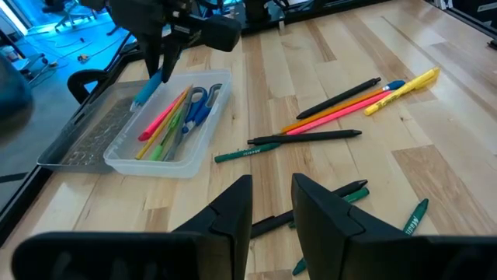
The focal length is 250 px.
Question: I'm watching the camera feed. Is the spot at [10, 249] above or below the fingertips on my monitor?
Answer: The spot at [10, 249] appears below the fingertips in the picture.

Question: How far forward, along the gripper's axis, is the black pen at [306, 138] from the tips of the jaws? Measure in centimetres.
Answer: Approximately 20.8 centimetres.

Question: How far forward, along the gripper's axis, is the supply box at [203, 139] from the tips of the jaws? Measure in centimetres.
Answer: Approximately 21.9 centimetres.

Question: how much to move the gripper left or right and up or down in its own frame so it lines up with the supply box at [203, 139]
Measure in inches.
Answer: Go 2.9 inches left and 2.2 inches down.

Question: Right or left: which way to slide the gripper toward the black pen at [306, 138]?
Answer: Looks like right.

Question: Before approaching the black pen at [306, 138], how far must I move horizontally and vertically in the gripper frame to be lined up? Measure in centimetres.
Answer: Shift 6.1 centimetres right and 4.9 centimetres down.

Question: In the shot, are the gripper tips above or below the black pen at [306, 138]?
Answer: The gripper tips appear below the black pen at [306, 138] in the shot.

